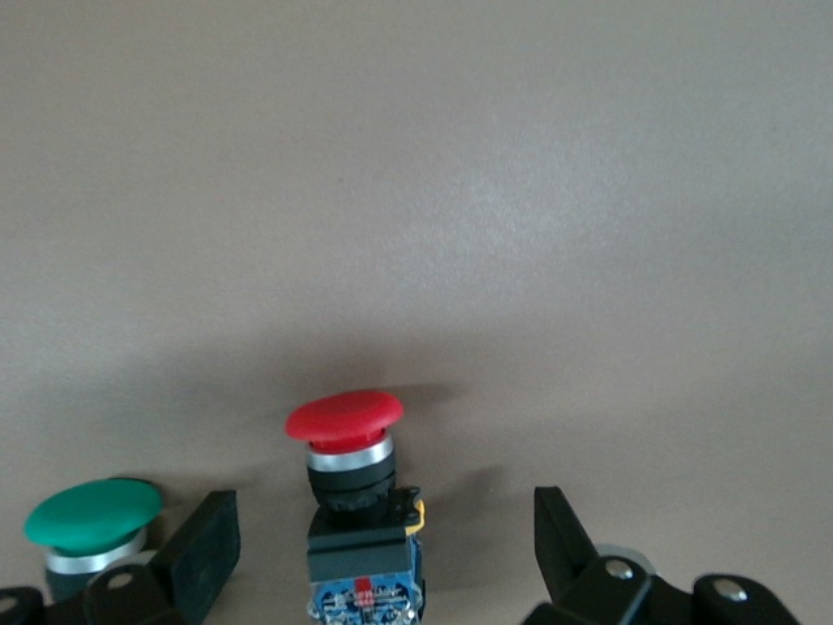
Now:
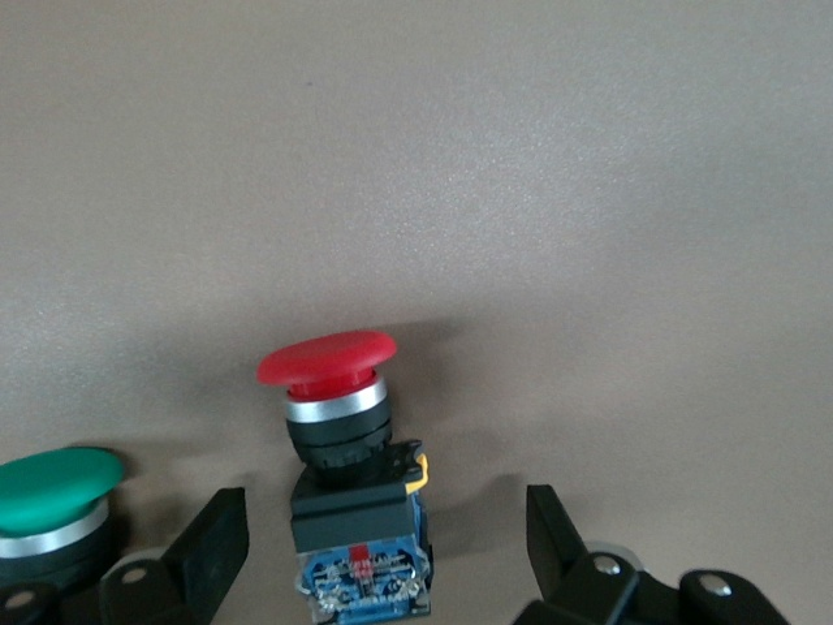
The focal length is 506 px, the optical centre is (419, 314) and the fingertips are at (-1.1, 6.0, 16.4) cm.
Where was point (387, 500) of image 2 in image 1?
[389, 540]
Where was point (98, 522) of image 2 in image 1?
[138, 546]
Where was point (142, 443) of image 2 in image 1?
[178, 477]
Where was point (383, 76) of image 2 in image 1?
[401, 177]
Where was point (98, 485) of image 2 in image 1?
[140, 514]
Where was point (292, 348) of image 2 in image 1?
[314, 405]
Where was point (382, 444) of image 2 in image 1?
[387, 491]
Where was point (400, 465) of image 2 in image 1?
[401, 510]
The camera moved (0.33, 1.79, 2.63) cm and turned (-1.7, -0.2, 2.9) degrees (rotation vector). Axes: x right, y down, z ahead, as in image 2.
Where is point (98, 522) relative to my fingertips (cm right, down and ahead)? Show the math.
In image 1: (138, 546)
Lens distortion: small
With the camera's turn undone = (138, 546) rotated by (1.7, 0.2, -2.9) degrees = (156, 541)
Parallax in x = 156 - 98 = 58 px
Pixels from centre = 156 - 419 = -263 px
Depth = (focal length · move right - pixels from centre · move ahead) / parallax = (506 · 0.33 - (-263) · 2.63) / 58 = (166.98 - (-691.69)) / 58 = 858.67 / 58 = 14.8 cm
Right of the camera ≈ -9.5 cm
Down from the camera ≈ 6.2 cm
Offset = (right, down, depth) - fingertips = (-9.5, 6.2, 14.8) - (-1.1, 6.0, 16.4) = (-8.4, 0.2, -1.6) cm
Between the fingers? no
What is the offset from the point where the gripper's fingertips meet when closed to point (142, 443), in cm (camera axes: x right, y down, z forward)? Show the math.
In image 1: (178, 477)
Lens distortion: small
With the camera's turn undone = (178, 477) rotated by (1.7, 0.2, -2.9) degrees = (190, 472)
Parallax in x = 190 - 142 = 48 px
Pixels from centre = 190 - 419 = -229 px
Depth = (focal length · move right - pixels from centre · move ahead) / parallax = (506 · 0.33 - (-229) · 2.63) / 48 = (166.98 - (-602.27)) / 48 = 769.25 / 48 = 16.0 cm
Right of the camera = (x - centre x) · depth / focal length = (142 - 419) · 16.0 / 506 = -8.8 cm
Down from the camera = (y - centre y) · depth / focal length = (443 - 314) · 16.0 / 506 = 4.1 cm
Offset = (right, down, depth) - fingertips = (-8.8, 4.1, 16.0) - (-1.1, 6.0, 16.4) = (-7.7, -1.9, -0.4) cm
Between the fingers? no
